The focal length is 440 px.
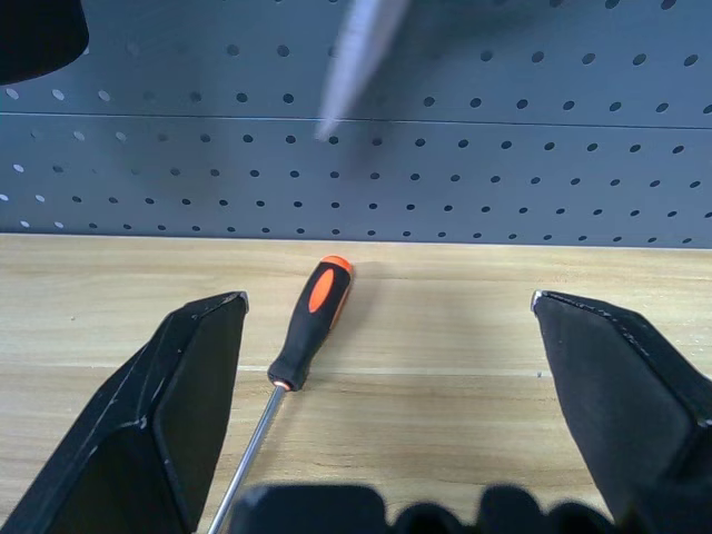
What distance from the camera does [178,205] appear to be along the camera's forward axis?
32.0 cm

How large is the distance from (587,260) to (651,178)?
70 millimetres

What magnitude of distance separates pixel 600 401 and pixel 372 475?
16.0 cm

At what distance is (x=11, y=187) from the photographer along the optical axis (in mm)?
308

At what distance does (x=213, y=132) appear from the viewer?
271 mm

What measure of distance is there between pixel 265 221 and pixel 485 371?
188 mm

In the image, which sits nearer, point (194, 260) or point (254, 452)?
point (254, 452)

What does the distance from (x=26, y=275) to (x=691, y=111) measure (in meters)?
0.44

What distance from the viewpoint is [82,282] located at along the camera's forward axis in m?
0.30

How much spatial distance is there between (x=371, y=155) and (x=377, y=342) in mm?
118

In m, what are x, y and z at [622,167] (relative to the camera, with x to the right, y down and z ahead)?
(0.175, -0.067, 0.287)

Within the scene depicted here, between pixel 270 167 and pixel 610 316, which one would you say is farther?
pixel 270 167

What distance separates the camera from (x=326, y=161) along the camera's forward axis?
28.7cm

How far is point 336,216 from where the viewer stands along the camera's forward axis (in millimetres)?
325

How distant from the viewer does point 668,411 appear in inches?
2.50

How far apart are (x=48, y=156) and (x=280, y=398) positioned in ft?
0.74

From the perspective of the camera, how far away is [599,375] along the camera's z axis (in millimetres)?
80

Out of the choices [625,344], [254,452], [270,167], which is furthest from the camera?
[270,167]

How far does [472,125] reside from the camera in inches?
10.28

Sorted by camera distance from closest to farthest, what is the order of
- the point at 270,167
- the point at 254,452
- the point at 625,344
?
the point at 625,344 < the point at 254,452 < the point at 270,167

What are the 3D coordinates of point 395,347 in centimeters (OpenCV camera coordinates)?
(2.3, 4.7, 25.9)

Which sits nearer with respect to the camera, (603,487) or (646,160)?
(603,487)

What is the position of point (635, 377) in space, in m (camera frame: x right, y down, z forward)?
(0.045, 0.018, 0.070)
